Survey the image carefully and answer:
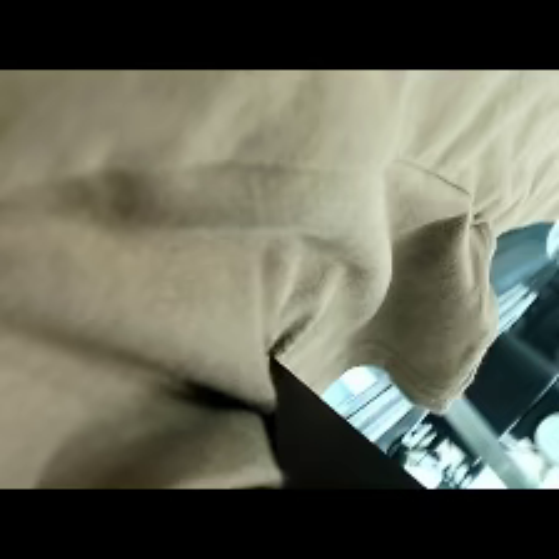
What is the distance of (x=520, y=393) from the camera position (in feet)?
1.970

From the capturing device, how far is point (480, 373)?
2.044 ft

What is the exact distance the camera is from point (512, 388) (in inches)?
23.80

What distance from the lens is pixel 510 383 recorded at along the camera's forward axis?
23.84 inches

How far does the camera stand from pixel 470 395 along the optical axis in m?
0.635

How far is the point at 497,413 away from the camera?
61.6 centimetres

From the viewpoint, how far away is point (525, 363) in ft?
2.002
